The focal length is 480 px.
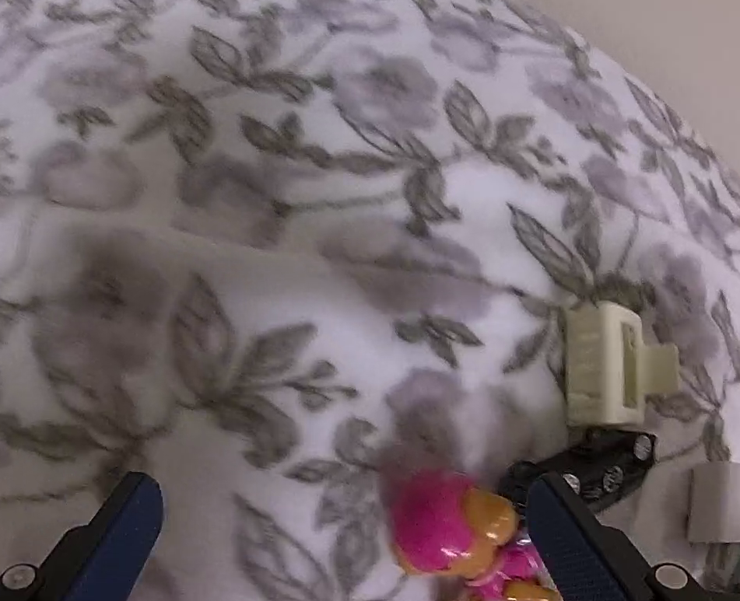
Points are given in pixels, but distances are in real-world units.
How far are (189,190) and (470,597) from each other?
20.9cm

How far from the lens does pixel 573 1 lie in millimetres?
313

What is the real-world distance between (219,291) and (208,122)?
97 millimetres

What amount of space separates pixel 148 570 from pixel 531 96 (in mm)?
325

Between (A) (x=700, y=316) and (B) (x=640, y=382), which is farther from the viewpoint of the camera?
(A) (x=700, y=316)

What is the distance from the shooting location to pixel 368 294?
0.19 meters

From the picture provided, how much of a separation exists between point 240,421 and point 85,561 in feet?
0.35

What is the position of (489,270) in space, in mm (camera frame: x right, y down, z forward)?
(56, -14, 217)

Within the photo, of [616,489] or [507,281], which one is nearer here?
[616,489]

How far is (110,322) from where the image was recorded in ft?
0.57

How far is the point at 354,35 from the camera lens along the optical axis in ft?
0.87

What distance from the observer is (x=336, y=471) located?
0.17m

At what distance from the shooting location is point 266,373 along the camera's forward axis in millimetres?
180

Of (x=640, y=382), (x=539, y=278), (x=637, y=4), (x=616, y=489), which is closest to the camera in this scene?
(x=616, y=489)

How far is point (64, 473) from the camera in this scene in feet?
0.49

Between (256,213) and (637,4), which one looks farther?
(637,4)

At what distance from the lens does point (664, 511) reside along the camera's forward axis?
0.631 ft

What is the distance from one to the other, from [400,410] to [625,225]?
166mm

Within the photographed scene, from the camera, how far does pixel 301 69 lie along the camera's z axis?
0.806 feet

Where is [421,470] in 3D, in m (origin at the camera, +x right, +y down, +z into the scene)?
(0.021, 0.066, 0.178)

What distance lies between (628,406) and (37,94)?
34.9 cm

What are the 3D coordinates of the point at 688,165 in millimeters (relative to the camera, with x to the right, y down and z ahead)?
(238, -107, 291)

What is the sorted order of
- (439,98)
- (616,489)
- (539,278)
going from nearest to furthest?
(616,489) < (539,278) < (439,98)
